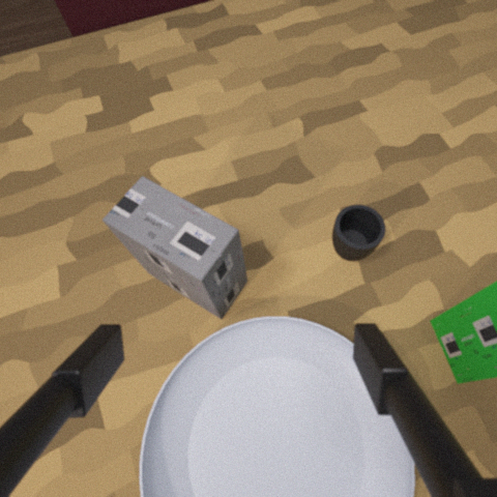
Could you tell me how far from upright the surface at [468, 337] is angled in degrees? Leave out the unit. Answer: 0
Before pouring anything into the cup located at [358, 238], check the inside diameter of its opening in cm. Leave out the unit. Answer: 4.4
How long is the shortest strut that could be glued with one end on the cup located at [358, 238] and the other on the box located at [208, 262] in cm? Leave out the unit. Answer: 10.1
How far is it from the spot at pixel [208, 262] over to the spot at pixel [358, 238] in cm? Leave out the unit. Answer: 20.9
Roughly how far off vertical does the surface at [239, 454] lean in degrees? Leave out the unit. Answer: 90
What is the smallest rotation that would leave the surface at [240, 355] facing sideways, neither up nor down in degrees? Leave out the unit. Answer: 66
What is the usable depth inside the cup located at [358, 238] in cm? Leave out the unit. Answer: 4.3
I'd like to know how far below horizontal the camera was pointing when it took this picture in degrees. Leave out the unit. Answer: 65
